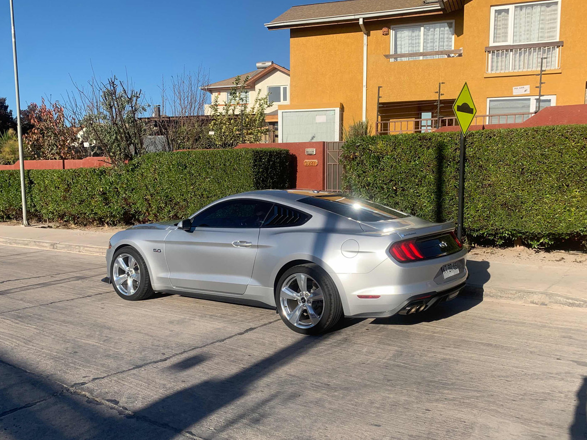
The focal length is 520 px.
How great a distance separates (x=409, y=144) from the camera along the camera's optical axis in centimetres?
1033

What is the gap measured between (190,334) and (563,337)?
3.99m

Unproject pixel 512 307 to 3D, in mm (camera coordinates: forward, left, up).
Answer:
(6826, -2897, -1152)

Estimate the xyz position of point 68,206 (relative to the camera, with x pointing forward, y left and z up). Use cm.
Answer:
(1675, 717, 44)

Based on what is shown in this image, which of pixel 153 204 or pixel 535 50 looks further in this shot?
pixel 535 50

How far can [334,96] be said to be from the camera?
20707 mm

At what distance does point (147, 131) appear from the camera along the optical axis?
722 inches

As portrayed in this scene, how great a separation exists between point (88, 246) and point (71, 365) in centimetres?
804

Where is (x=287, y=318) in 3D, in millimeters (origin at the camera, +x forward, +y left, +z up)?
(5658, 59, -1070)

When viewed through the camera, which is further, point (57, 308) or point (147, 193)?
point (147, 193)

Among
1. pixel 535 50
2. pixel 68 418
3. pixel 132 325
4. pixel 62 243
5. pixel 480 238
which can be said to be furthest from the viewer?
pixel 535 50

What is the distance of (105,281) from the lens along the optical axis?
25.2 ft

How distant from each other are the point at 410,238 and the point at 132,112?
1447 cm

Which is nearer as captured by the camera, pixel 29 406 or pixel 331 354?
pixel 29 406

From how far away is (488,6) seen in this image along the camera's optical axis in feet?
57.3

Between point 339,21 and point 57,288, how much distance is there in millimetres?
15755

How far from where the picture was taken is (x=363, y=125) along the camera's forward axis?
55.4 ft

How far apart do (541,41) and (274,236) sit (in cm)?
1517

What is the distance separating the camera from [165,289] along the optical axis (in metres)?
6.90

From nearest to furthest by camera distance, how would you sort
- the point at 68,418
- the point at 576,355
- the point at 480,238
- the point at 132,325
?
the point at 68,418, the point at 576,355, the point at 132,325, the point at 480,238

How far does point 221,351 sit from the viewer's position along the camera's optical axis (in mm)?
5161

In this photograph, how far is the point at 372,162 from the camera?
35.3ft

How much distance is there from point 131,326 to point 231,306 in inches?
54.7
